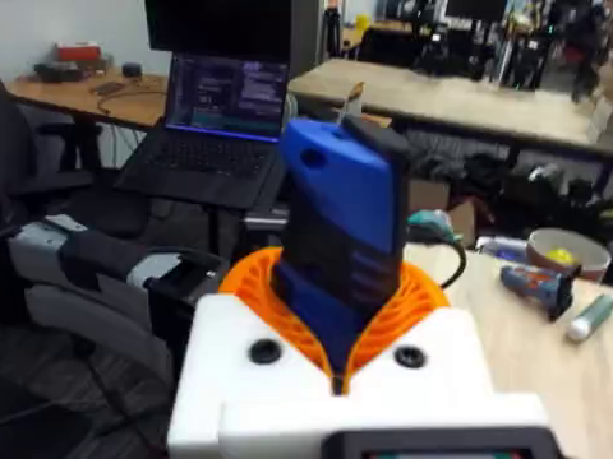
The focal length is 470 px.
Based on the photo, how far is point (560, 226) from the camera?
2307 mm

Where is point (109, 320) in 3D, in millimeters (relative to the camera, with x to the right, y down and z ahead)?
(-192, 89, 465)

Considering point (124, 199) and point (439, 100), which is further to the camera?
point (439, 100)

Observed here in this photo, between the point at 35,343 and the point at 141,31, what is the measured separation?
1661 mm

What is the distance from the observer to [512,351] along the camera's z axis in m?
0.67

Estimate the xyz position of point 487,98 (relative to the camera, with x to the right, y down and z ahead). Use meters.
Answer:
(0.918, -0.666, 2.327)

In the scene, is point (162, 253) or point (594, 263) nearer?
point (162, 253)

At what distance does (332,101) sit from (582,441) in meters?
1.78

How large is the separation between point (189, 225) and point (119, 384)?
1.03 m

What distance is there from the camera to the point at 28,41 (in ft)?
6.47

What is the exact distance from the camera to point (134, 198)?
5.488ft

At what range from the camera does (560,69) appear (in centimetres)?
574.7

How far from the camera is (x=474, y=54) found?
13.287ft

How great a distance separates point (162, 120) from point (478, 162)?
1950 mm

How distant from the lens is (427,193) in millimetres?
1178

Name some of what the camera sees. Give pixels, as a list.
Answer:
- blue screwdriver [346, 218]

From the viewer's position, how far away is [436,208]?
1.17m

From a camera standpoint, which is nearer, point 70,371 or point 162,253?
point 162,253
